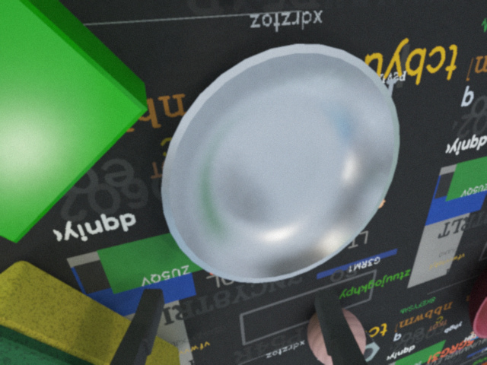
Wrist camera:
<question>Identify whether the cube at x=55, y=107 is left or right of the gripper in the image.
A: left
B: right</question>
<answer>A</answer>
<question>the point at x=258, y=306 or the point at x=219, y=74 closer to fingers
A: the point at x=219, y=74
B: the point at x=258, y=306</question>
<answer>B</answer>
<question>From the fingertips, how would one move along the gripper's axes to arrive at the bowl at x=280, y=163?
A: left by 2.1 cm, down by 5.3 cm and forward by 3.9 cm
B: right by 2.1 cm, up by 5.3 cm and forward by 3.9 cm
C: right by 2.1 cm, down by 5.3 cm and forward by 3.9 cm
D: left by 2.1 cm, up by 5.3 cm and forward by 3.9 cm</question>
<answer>B</answer>
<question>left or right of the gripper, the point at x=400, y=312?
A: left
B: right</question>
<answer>B</answer>
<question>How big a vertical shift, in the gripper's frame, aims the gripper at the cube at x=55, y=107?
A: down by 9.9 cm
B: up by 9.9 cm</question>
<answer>B</answer>
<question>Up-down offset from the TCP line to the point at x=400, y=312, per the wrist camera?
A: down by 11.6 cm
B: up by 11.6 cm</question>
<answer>A</answer>
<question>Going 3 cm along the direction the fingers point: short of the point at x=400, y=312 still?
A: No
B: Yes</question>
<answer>B</answer>
